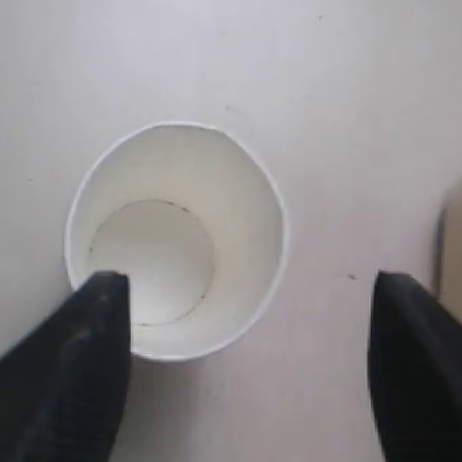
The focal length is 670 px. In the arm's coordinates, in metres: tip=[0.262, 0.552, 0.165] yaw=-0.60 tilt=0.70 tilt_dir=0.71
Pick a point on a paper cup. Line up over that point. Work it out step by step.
Paper cup: pixel (176, 209)
Spot straight below the gripper: (177, 335)
Error right in the image ≈ 0.005 m
Error up in the image ≈ 0.055 m
Image right, in the arm's axes = (cos(yaw), sin(yaw)) = (cos(-0.60), sin(-0.60)) = (0.825, -0.565)
Image up, in the arm's axes = (-sin(yaw), cos(yaw)) = (0.565, 0.825)
Move = error right × image right + error up × image up = 0.005 × (0.825, -0.565) + 0.055 × (0.565, 0.825) = (0.035, 0.043) m
Goal = tip + move = (0.262, 0.552) + (0.035, 0.043) = (0.297, 0.595) m
Length of the move = √(0.035² + 0.043²) = 0.055 m
Lined up already (within 0.02 m)? 0.055 ≥ 0.02, so no
